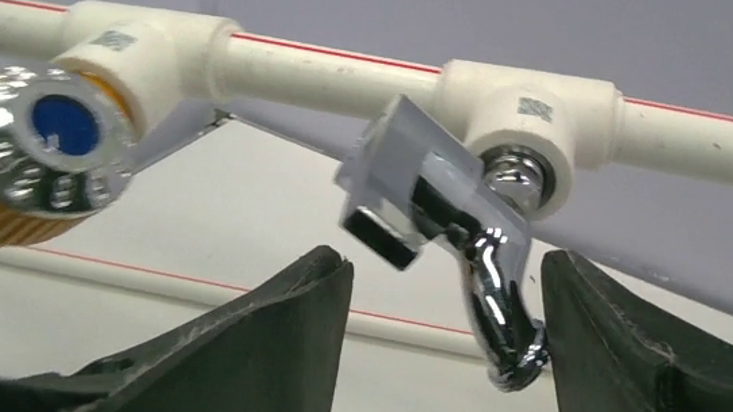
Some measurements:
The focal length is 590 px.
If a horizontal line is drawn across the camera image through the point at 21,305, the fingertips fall above it.
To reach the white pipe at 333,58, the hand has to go left.
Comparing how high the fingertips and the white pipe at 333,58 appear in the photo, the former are lower.
